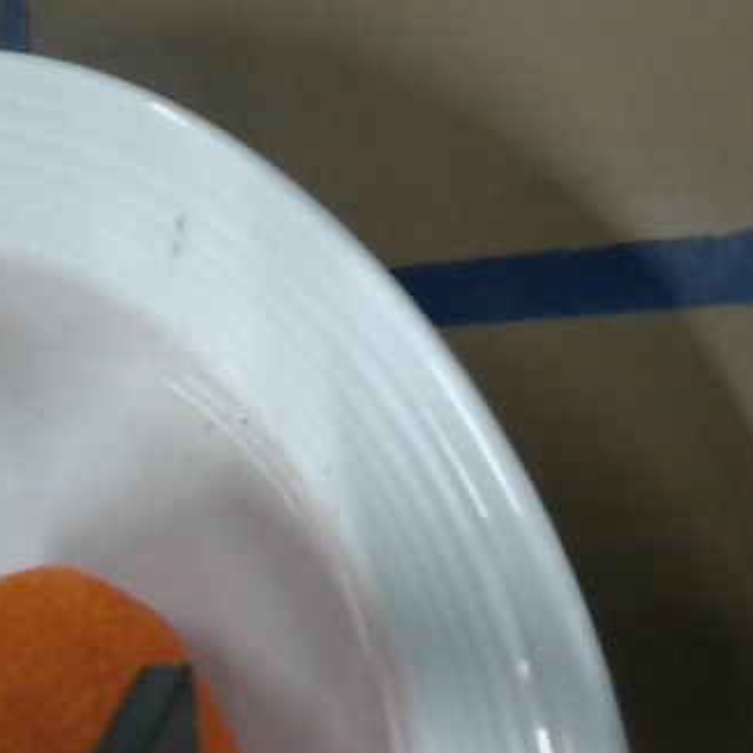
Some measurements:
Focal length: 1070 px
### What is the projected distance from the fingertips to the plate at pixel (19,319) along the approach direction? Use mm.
23 mm

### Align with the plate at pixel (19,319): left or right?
Left

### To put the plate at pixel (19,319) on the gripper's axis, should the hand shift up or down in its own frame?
Up

